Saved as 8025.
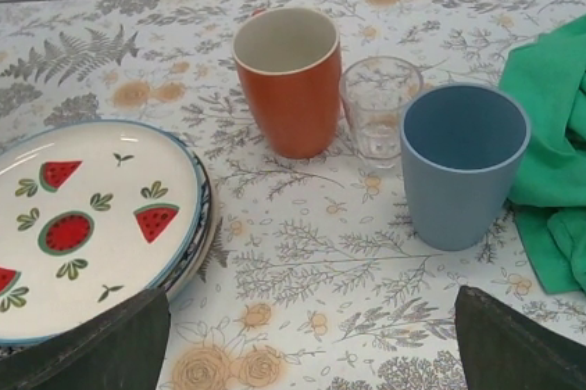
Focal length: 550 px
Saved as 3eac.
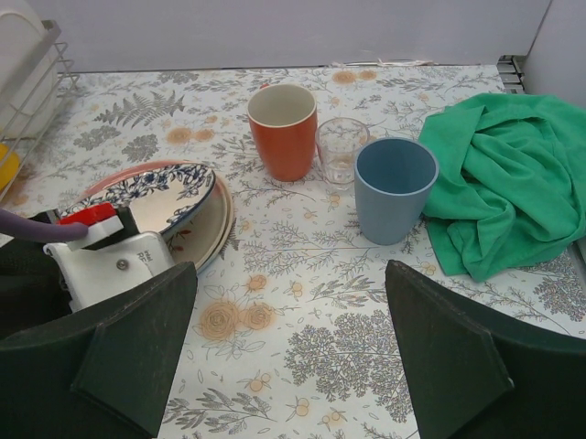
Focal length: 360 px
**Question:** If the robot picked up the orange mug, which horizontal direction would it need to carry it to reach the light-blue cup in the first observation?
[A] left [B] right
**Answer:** [B] right

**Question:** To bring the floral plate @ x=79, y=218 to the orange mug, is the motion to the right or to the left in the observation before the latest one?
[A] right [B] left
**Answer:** [A] right

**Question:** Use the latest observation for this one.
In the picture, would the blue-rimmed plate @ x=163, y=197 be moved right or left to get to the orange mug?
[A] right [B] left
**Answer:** [A] right

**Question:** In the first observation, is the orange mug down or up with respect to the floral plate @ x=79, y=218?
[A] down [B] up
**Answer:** [B] up

